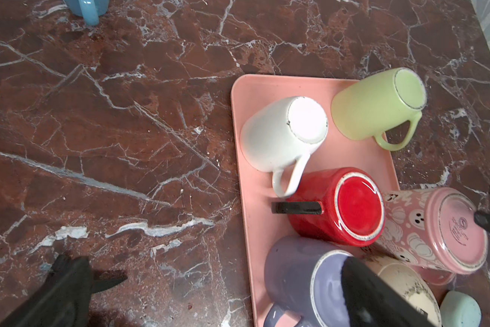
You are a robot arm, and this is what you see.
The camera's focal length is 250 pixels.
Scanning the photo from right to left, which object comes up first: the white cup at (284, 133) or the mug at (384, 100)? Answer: the mug
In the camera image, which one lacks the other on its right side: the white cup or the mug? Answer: the mug
